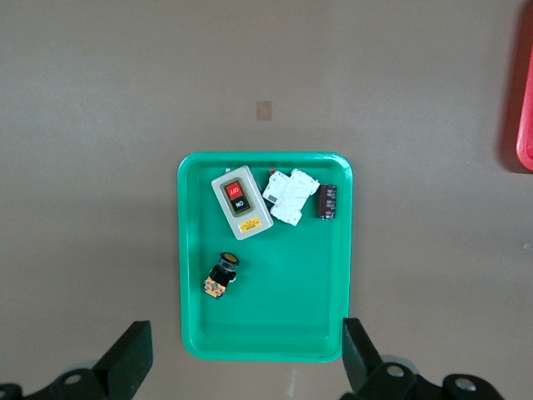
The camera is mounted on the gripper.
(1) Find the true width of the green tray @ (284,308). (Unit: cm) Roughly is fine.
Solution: 26 cm
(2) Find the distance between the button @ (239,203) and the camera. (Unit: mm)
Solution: 461 mm
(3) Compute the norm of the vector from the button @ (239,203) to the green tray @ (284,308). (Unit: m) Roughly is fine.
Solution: 0.20 m
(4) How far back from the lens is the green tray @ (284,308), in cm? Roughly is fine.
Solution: 53 cm
